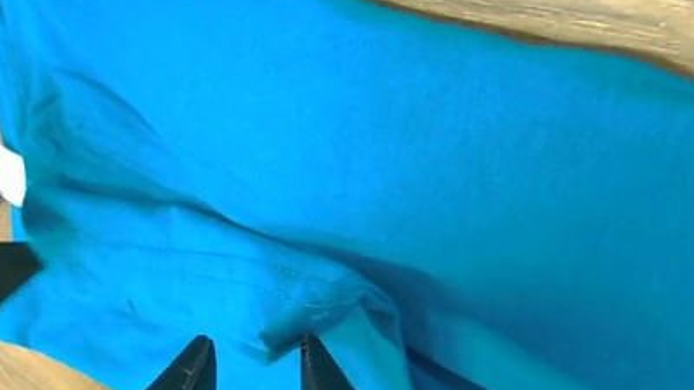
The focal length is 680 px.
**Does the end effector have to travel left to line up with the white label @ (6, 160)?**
Yes.

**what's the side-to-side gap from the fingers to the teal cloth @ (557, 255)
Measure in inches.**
2.3 in right.

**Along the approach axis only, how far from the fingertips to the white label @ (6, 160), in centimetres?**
15.5 cm.

